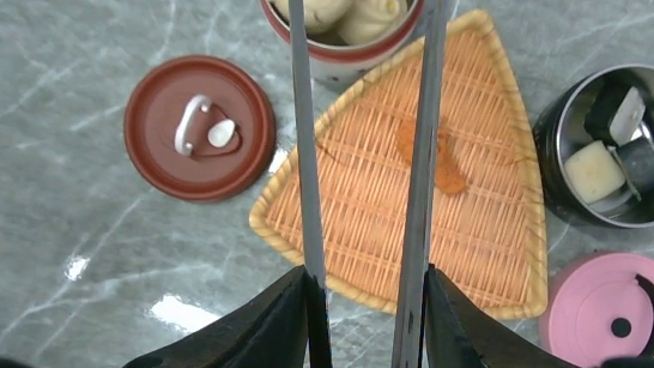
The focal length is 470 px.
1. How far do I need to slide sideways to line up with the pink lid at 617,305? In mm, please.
Something like 195mm to the right.
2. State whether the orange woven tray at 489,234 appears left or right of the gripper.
It's right for the orange woven tray at 489,234.
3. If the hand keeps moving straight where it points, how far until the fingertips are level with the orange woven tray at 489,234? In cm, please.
That'd be 15.2cm.
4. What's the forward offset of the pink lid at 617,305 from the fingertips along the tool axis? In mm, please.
That'd be 111mm.
